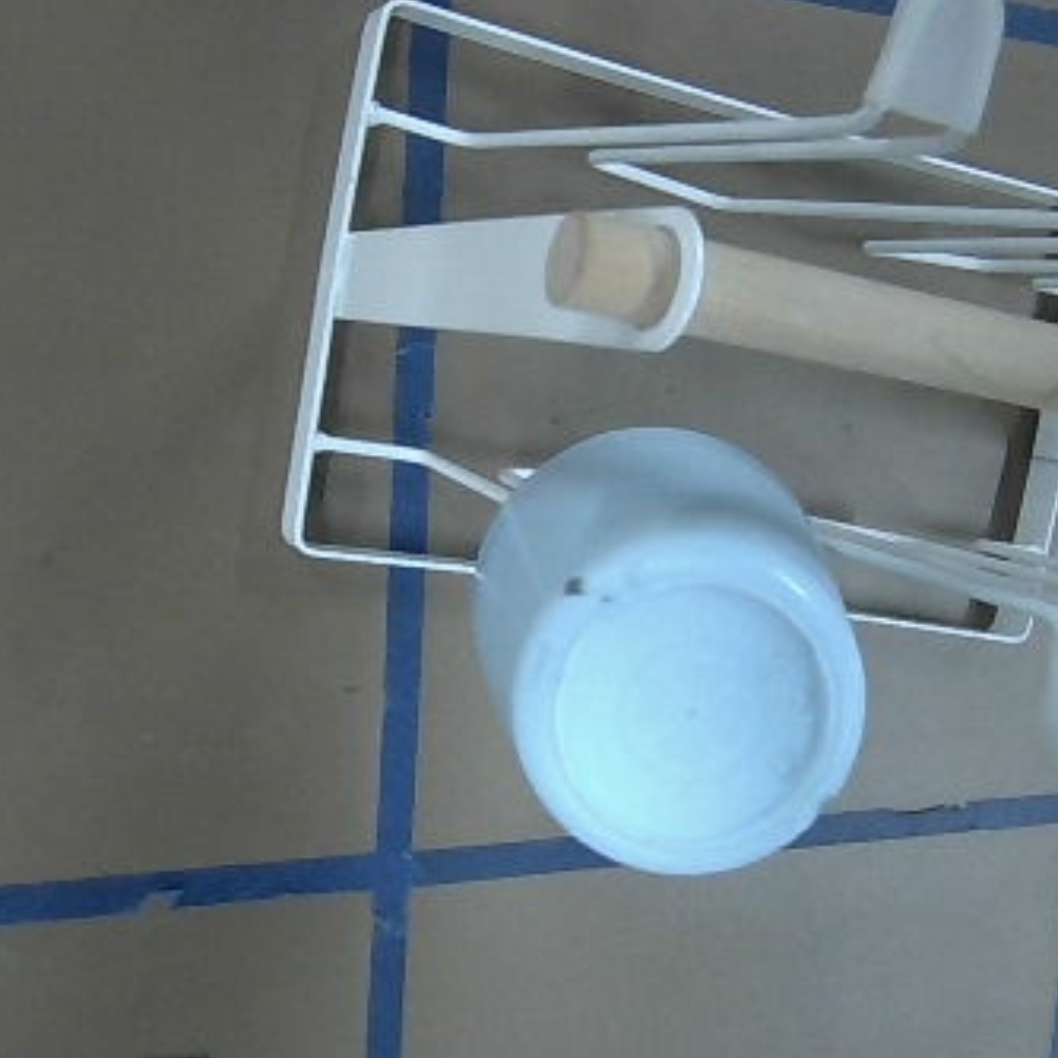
length estimate for the cup at [660, 622]: 8.2 centimetres
Euclidean distance the cup at [660, 622] to the wooden dowel at [612, 267]: 6.1 centimetres
the cup at [660, 622] measured width: 5.7 centimetres
